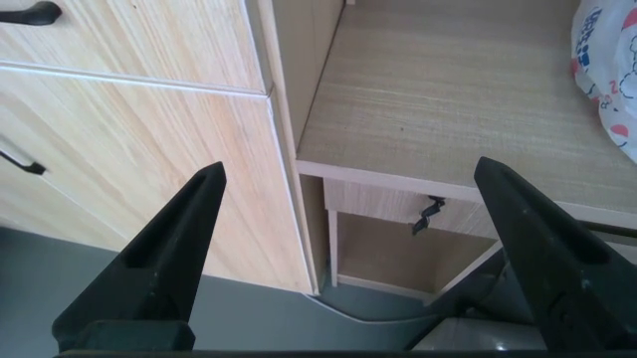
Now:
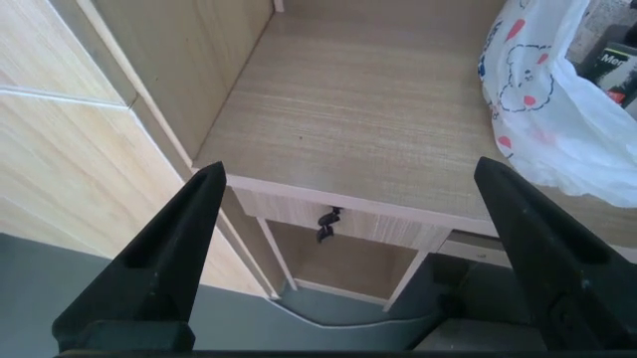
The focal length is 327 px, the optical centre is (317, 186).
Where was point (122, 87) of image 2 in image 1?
[266, 75]
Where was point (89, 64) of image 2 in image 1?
[247, 50]
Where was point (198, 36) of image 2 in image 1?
[309, 25]
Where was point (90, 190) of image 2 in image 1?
[169, 186]
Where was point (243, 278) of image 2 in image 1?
[294, 275]
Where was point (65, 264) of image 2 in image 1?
[96, 264]
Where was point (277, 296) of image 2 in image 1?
[317, 293]
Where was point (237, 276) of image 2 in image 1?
[289, 273]
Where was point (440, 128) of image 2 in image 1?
[539, 118]
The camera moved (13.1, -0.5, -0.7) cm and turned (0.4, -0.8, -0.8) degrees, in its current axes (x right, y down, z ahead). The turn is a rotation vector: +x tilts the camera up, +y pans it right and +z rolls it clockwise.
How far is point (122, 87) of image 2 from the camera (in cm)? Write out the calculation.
In image 1: (266, 75)
Lens distortion: small
With the camera's turn undone = (266, 75) rotated by (-0.4, 0.8, 0.8) degrees = (272, 77)
Shift in x = 272 - 122 = 150 px
Pixels from centre = 272 - 317 = -45 px
Depth = (focal length · move right - pixels from centre · move ahead) / shift = (327 · 13.1 - (-45) · (-0.7)) / 150 = (4283.7 - 31.5) / 150 = 4252.2 / 150 = 28.3 cm
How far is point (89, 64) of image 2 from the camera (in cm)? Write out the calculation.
In image 1: (247, 50)
Lens distortion: small
With the camera's turn undone = (247, 50) rotated by (-0.4, 0.8, 0.8) degrees = (254, 52)
Shift in x = 254 - 89 = 165 px
Pixels from centre = 254 - 317 = -63 px
Depth = (focal length · move right - pixels from centre · move ahead) / shift = (327 · 13.1 - (-63) · (-0.7)) / 165 = (4283.7 - 44.1) / 165 = 4239.6 / 165 = 25.7 cm
